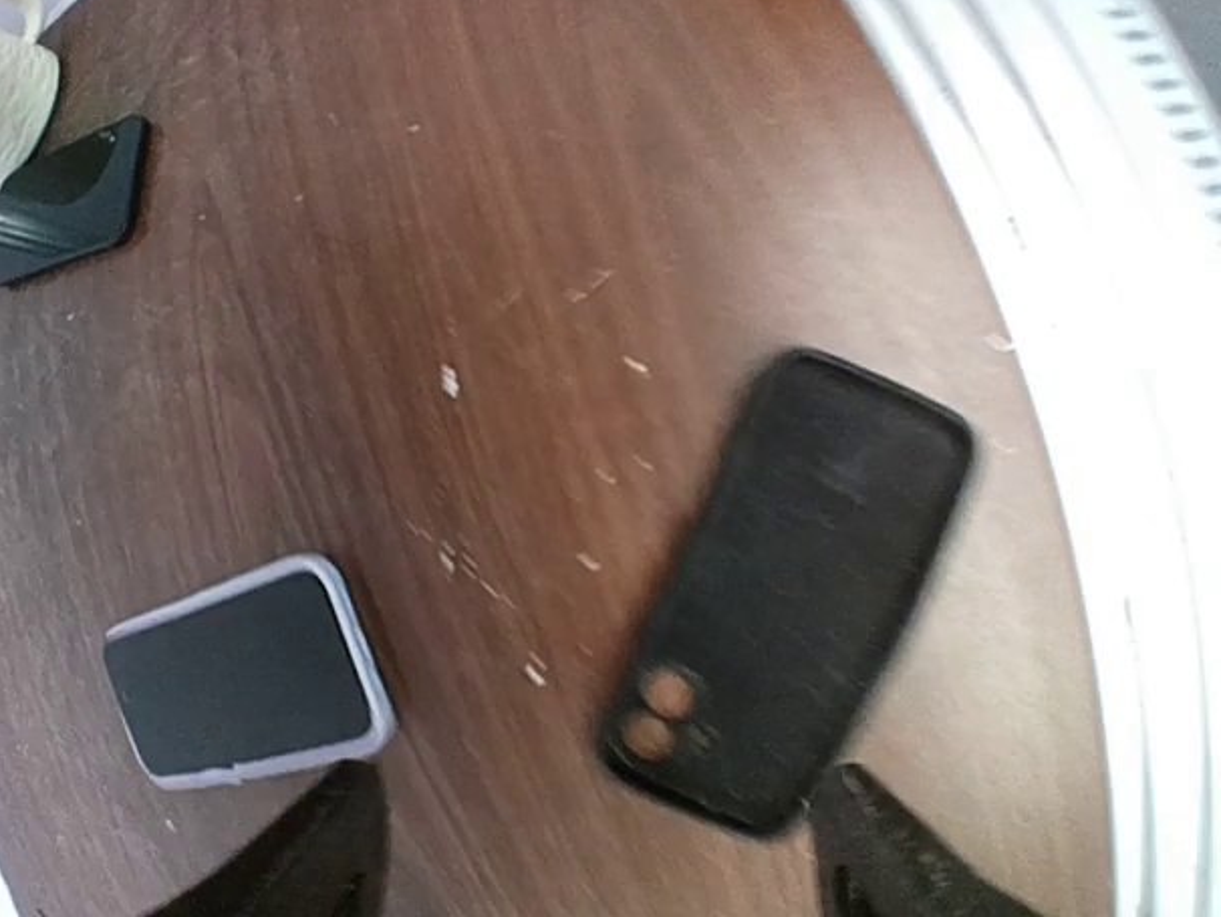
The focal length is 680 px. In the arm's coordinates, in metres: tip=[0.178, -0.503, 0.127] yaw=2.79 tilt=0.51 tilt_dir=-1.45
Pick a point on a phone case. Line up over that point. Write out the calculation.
Phone case: at (798, 585)
Going straight down, the gripper lands at: (694, 630)
Offset right in the picture ~ 0.033 m
Offset up in the picture ~ 0.015 m
Picture right, in the arm's axes = (cos(yaw), sin(yaw)) = (cos(2.79), sin(2.79)) = (-0.939, 0.344)
Picture up, in the arm's axes = (-sin(yaw), cos(yaw)) = (-0.344, -0.939)
Move = offset right * picture right + offset up * picture up = 0.033 * (-0.939, 0.344) + 0.015 * (-0.344, -0.939) = (-0.036, -0.003) m
Target = tip + move = (0.178, -0.503) + (-0.036, -0.003) = (0.142, -0.506) m
Length of the move = sqrt((-0.036)**2 + (-0.003)**2) = 0.036 m
Lined up to begin with (within 0.02 m)? 0.036 >= 0.02, so no
